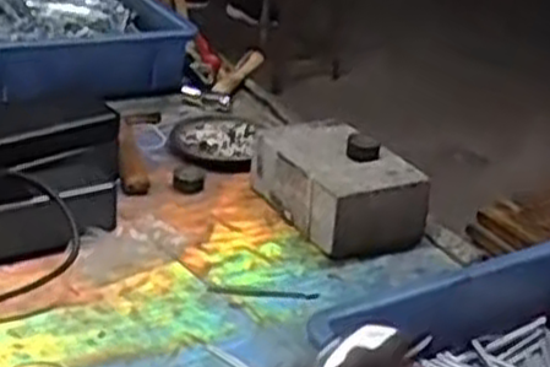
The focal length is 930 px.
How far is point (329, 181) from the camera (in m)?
0.833
